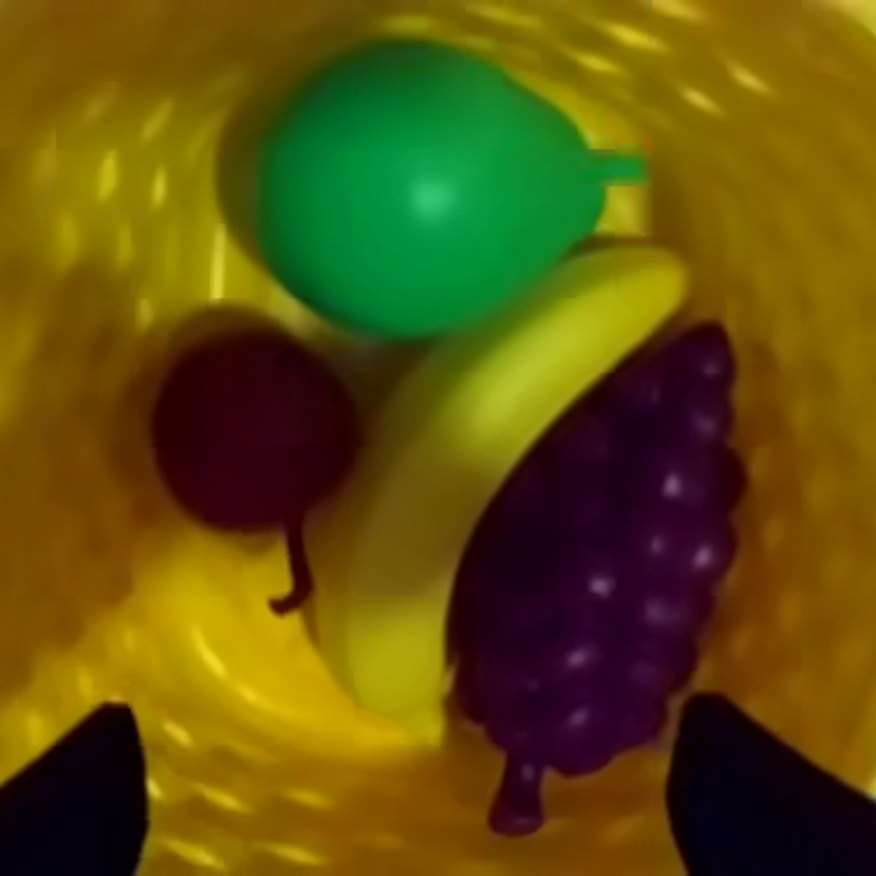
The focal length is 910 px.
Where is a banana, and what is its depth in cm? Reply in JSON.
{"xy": [497, 380], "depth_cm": 20.0}
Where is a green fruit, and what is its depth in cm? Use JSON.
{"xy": [432, 178], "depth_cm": 17.1}
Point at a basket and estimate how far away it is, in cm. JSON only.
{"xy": [329, 797], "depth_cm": 23.5}
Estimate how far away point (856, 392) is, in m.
0.168
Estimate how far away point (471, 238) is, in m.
0.177
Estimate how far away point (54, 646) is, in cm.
19.1
